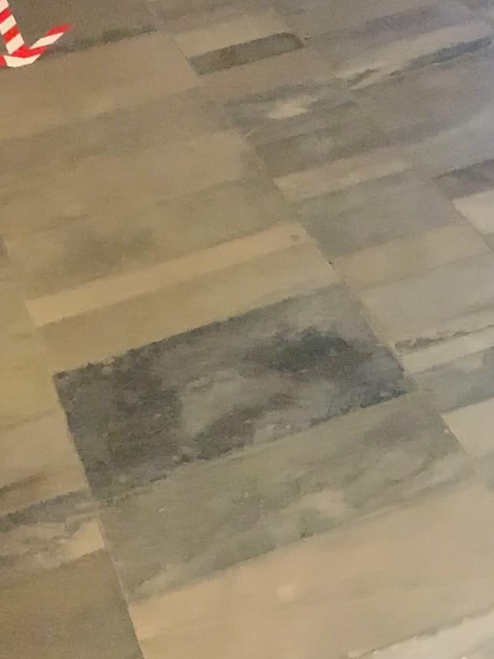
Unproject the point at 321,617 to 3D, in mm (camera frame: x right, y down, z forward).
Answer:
(109, 422, 1654)

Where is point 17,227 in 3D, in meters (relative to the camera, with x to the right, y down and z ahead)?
(-0.51, -0.23, 2.53)

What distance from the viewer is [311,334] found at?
7.01 feet

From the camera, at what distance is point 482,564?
1.69 m

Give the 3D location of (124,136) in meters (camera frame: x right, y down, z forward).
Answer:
(-0.30, -0.47, 2.76)

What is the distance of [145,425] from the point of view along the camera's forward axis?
2.01 m

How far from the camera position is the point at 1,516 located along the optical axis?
1.88m

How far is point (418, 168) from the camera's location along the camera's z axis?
2.51 metres

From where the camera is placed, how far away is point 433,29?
300cm

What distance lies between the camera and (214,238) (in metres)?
2.41

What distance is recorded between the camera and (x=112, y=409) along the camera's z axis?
205cm

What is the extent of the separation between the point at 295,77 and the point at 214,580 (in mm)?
1554

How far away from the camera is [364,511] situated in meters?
1.80
